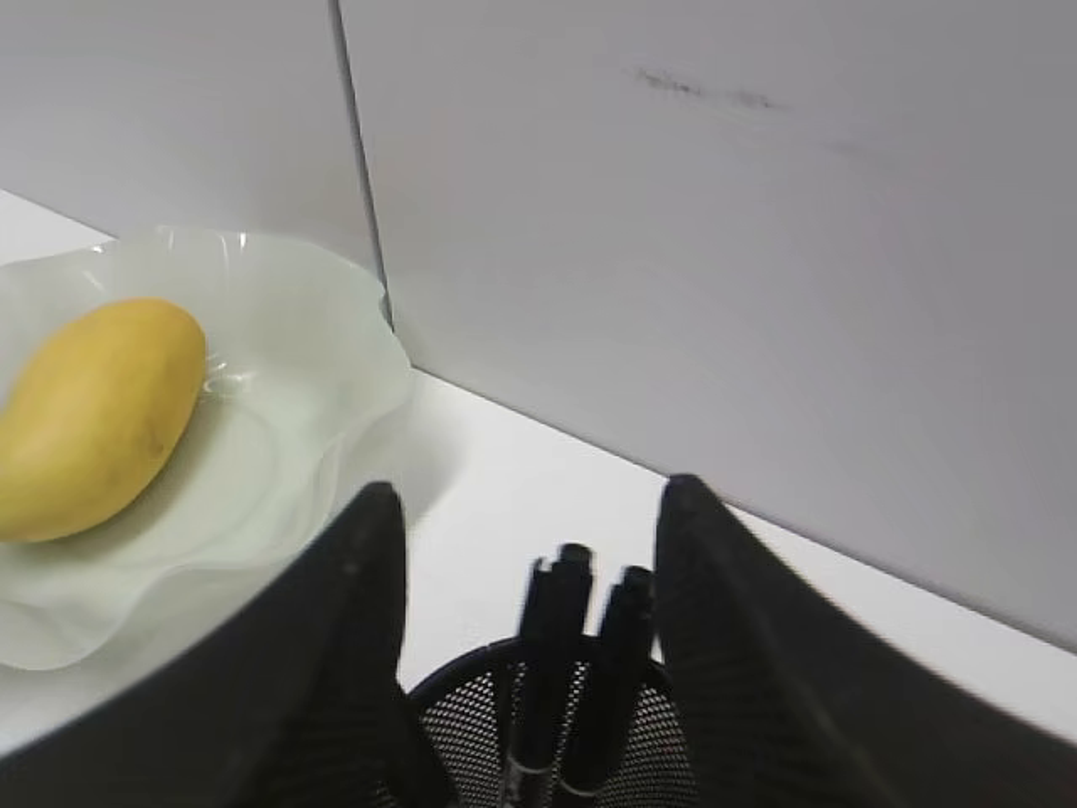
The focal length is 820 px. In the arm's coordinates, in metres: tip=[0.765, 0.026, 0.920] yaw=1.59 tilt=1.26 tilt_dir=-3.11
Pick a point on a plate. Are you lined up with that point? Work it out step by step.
Plate: pixel (308, 366)
Spot straight below the gripper: (540, 683)
Offset right in the image: about -0.101 m
Offset up in the image: about 0.200 m
Image right, in the arm's axes = (cos(yaw), sin(yaw)) = (cos(1.59), sin(1.59)) = (-0.019, 1.000)
Image up, in the arm's axes = (-sin(yaw), cos(yaw)) = (-1.000, -0.019)
Move = offset right * image right + offset up * image up = -0.101 * (-0.019, 1.000) + 0.200 * (-1.000, -0.019) = (-0.198, -0.105) m
Goal = tip + move = (0.765, 0.026) + (-0.198, -0.105) = (0.567, -0.079) m
Distance to move = sqrt((-0.198)^2 + (-0.105)^2) = 0.224 m
Lined up (within 0.02 m)? 0.224 >= 0.02, so no
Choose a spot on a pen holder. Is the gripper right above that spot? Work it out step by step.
Pen holder: pixel (465, 702)
Spot straight below the gripper: (540, 683)
Offset right in the image: about -0.017 m
Offset up in the image: about 0.009 m (measured in the arm's xy plane; from this camera angle, the point appears below the landing spot)
Image right, in the arm's axes = (cos(yaw), sin(yaw)) = (cos(1.59), sin(1.59)) = (-0.019, 1.000)
Image up, in the arm's axes = (-sin(yaw), cos(yaw)) = (-1.000, -0.019)
Move = offset right * image right + offset up * image up = -0.017 * (-0.019, 1.000) + 0.009 * (-1.000, -0.019) = (-0.009, -0.017) m
Goal = tip + move = (0.765, 0.026) + (-0.009, -0.017) = (0.756, 0.009) m
Distance to move = sqrt((-0.009)^2 + (-0.017)^2) = 0.019 m
Lined up (within 0.02 m)? 0.019 < 0.02, so yes
